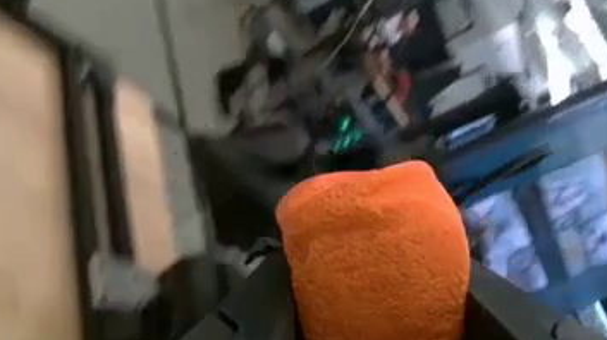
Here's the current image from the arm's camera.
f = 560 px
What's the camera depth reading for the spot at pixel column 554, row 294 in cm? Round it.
118 cm
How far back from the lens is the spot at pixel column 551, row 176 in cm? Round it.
93 cm
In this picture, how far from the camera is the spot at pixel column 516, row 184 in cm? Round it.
94 cm
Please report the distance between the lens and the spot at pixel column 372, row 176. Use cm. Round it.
10 cm
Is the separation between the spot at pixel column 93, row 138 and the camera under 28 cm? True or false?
False
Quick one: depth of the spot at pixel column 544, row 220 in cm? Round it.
101 cm
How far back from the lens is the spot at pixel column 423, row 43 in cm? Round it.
502 cm
